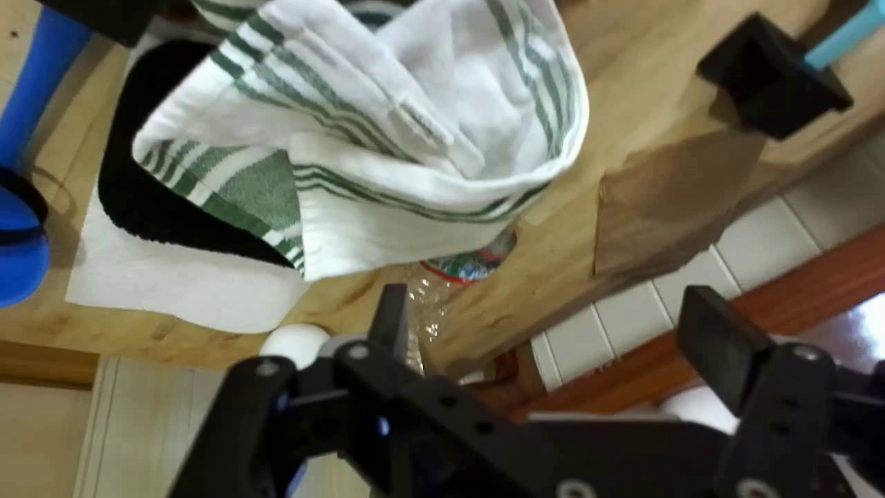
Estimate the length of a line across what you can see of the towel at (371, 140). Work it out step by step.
Real size: about 22.3 cm
Endpoints: (134, 140), (582, 140)
Size in pixels = 582 - 134 = 448 px
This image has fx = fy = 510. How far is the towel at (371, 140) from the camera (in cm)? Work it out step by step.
Depth = focal length * real size / size in pixels = 510 * 22.3 / 448 = 25.4 cm
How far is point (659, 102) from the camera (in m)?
0.367
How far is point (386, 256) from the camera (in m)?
0.347
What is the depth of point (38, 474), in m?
1.829
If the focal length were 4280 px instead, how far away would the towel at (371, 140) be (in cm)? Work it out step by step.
Depth = focal length * real size / size in pixels = 4280 * 22.3 / 448 = 213.0 cm
